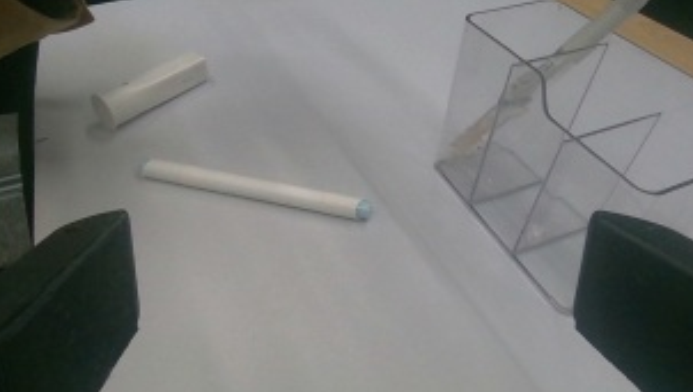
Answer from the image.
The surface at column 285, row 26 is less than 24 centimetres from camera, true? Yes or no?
No.
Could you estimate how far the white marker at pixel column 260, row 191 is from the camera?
29.4 centimetres.
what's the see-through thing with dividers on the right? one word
organizer
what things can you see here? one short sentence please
a thin white stick with a bluish tip, a thicker white block-like piece, and a clear divided holder with a stick in it, all on a white surface between two dark gripper fingers.
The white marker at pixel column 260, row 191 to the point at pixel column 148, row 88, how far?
13.0 centimetres.
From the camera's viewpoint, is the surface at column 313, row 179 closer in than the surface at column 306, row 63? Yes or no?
Yes.
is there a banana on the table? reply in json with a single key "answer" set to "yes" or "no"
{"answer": "no"}
